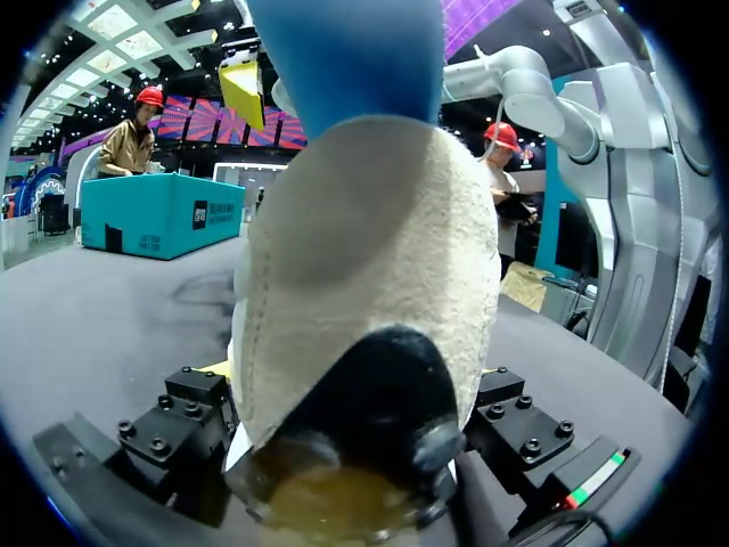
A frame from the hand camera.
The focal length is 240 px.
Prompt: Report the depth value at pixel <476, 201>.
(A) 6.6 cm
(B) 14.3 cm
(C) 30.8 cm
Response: (A) 6.6 cm

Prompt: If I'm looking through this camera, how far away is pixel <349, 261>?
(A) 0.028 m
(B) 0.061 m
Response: (B) 0.061 m

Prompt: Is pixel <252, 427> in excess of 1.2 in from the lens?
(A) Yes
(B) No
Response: (A) Yes

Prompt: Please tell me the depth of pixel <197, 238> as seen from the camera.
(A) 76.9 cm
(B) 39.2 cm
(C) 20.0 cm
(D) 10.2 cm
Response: (B) 39.2 cm

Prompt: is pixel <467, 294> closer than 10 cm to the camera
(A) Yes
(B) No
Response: (A) Yes

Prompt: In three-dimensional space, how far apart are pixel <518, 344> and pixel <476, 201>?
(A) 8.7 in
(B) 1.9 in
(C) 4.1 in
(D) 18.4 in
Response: (A) 8.7 in

